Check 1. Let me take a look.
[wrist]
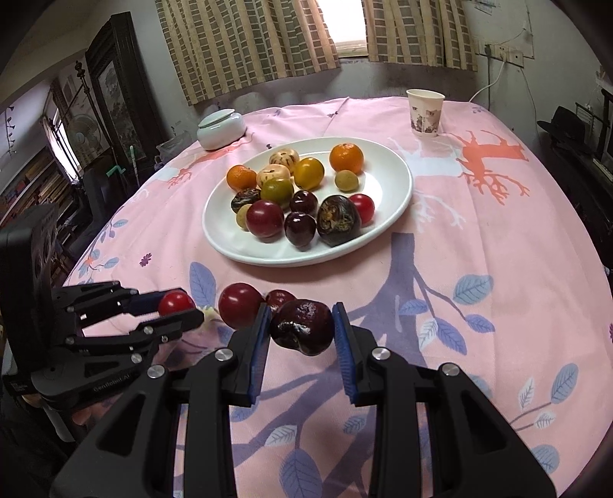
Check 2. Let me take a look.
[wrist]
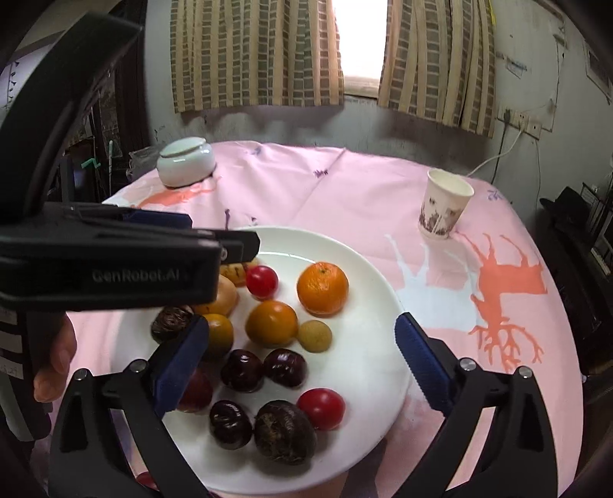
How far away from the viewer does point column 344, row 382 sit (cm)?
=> 15.9cm.
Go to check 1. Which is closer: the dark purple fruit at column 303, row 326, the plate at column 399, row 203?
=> The dark purple fruit.
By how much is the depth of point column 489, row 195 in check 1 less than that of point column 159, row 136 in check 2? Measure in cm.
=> 103.0cm.
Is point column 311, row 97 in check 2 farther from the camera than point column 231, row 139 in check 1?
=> Yes.
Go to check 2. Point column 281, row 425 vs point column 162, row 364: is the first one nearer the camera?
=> No.
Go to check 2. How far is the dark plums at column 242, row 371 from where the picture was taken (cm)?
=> 14.7cm.
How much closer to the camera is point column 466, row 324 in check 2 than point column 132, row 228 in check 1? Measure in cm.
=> 18.9cm.
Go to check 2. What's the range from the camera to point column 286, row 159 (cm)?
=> 50.6cm.
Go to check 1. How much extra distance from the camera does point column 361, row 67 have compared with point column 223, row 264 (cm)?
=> 57.2cm.
